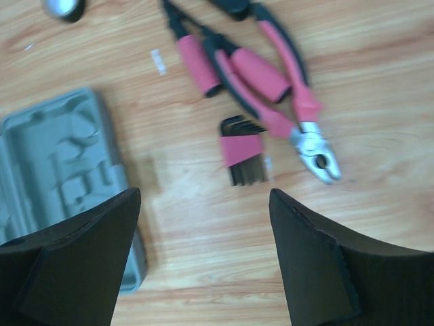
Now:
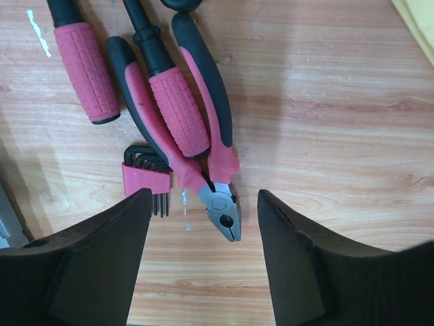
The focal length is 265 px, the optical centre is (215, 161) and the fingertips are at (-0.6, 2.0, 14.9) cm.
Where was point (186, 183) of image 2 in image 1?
[276, 128]
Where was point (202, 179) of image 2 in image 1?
[290, 123]
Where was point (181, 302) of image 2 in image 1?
[284, 306]
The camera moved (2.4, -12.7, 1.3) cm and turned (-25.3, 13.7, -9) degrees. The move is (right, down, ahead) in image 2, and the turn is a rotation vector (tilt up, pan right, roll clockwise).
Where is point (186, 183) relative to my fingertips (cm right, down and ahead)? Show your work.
In image 1: (276, 128)
Lens distortion: small
Corrected for the turn = (276, 128) rotated by (25.3, -13.7, 9) degrees = (230, 3)
Disparity in y = 3 − 183 = -180 px
Pixels from centre = 3 − 161 = -158 px
Depth = (focal length × move down − pixels from centre × move ahead) ÷ disparity = (265 × (-12.7) − (-158) × 1.3) ÷ (-180) = (-3365.5 − (-205.4)) ÷ (-180) = -3160.1 ÷ (-180) = 17.6 cm
Right of the camera = (x − centre x) × depth ÷ focal length = (186 − 215) × 17.6 ÷ 265 = -1.9 cm
Down from the camera = (y − centre y) × depth ÷ focal length = (183 − 161) × 17.6 ÷ 265 = 1.5 cm
Offset = (right, down, depth) − fingertips = (-1.9, 1.5, 17.6) − (-0.6, 2.0, 14.9) = (-1.3, -0.5, 2.7) cm
Between the fingers? no
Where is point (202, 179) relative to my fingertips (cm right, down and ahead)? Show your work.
In image 1: (290, 123)
Lens distortion: small
Corrected for the turn = (290, 123) rotated by (25.3, -13.7, 9) degrees = (247, 1)
Disparity in y = 1 − 179 = -178 px
Pixels from centre = 1 − 161 = -160 px
Depth = (focal length × move down − pixels from centre × move ahead) ÷ disparity = (265 × (-12.7) − (-160) × 1.3) ÷ (-178) = (-3365.5 − (-208)) ÷ (-178) = -3157.5 ÷ (-178) = 17.7 cm
Right of the camera = (x − centre x) × depth ÷ focal length = (202 − 215) × 17.7 ÷ 265 = -0.9 cm
Down from the camera = (y − centre y) × depth ÷ focal length = (179 − 161) × 17.7 ÷ 265 = 1.2 cm
Offset = (right, down, depth) − fingertips = (-0.9, 1.2, 17.7) − (-0.6, 2.0, 14.9) = (-0.3, -0.8, 2.8) cm
Between the fingers? no
